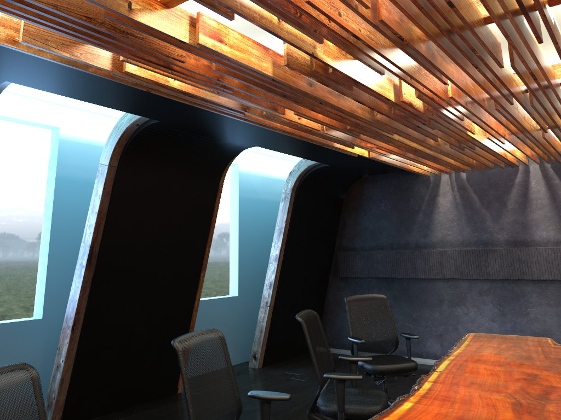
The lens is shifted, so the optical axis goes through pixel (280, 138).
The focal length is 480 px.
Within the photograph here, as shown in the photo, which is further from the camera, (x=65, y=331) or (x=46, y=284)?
(x=46, y=284)

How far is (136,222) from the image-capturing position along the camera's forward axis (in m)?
5.36

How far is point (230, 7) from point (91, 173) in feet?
14.8

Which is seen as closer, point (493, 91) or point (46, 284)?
point (493, 91)

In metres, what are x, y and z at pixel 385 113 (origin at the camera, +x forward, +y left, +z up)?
(4.30, -0.94, 0.22)

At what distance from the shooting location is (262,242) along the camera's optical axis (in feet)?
28.6

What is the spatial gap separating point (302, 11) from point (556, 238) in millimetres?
6089

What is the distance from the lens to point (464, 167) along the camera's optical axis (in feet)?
24.1

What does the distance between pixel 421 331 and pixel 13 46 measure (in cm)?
713

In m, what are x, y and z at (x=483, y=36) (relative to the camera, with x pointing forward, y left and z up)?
(2.88, -1.22, 0.61)

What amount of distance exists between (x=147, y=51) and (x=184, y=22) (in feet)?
1.01

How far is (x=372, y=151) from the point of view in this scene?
19.4ft

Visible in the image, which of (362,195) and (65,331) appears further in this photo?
(362,195)

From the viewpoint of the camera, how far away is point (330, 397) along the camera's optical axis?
12.7 ft

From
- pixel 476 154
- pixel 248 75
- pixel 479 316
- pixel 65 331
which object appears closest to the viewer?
pixel 248 75

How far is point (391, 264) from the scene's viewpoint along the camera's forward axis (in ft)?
26.6

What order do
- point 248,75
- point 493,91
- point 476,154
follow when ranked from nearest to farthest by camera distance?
1. point 248,75
2. point 493,91
3. point 476,154

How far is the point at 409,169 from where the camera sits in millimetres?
7172

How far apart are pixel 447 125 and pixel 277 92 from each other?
2.03 meters

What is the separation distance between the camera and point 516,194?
23.5 feet

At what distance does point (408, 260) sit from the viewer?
7.94 meters

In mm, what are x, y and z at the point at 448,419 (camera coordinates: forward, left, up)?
(2602, -909, -1525)

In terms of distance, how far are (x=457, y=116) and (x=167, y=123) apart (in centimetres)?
284
